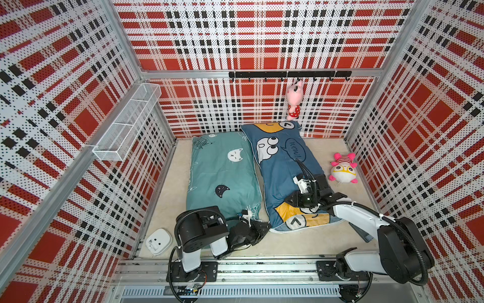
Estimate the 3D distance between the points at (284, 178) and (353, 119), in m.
0.65
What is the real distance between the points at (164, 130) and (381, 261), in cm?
120.5
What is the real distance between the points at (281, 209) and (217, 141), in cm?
55.1
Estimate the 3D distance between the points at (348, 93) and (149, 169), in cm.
117.6
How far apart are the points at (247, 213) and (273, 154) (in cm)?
32.0
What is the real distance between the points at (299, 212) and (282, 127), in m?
0.48
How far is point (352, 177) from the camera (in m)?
0.97
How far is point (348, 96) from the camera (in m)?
1.04
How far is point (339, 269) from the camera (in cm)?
66.8
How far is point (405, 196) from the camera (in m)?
0.81
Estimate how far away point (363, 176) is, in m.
1.10
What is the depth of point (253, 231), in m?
0.77
